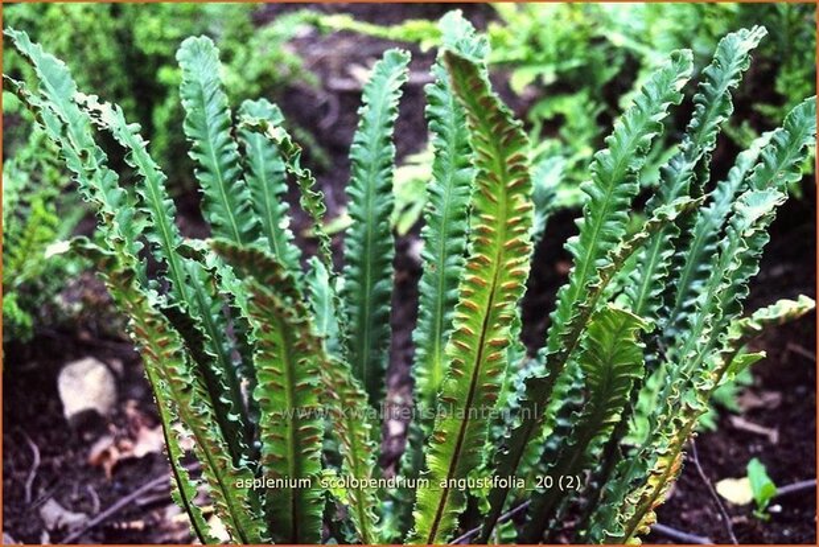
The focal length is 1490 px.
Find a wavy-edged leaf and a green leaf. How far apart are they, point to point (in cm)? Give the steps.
Wavy-edged leaf: at (437, 249), depth: about 91.1 cm
Green leaf: at (593, 254), depth: about 86.4 cm
Offset across the image: about 9.0 cm
Depth offset = 91.1 - 86.4 = 4.7 cm
Total distance = sqrt(offset across the image^2 + depth offset^2) = sqrt(9.0^2 + 4.7^2) = 10.2 cm
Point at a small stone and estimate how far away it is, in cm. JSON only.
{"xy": [86, 387], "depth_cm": 126.9}
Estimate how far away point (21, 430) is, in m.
1.231
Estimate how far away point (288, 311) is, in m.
0.747
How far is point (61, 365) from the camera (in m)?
1.300
